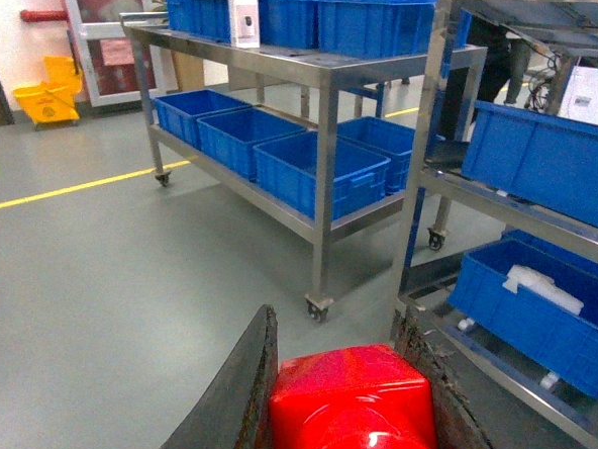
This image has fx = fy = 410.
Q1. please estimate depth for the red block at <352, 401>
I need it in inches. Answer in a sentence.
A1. The red block at <352, 401> sits 3.0in from the camera.

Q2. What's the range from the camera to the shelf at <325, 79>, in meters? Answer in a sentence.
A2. From the lens, the shelf at <325, 79> is about 1.075m away.

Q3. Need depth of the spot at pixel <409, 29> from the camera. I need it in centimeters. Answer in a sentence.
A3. The range from the camera to the spot at pixel <409, 29> is 126.7cm.

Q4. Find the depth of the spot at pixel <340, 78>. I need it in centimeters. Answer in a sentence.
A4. The range from the camera to the spot at pixel <340, 78> is 109.0cm.

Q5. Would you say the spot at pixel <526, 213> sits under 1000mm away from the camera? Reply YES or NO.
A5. YES

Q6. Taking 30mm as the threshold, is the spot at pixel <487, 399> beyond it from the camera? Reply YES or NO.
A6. YES

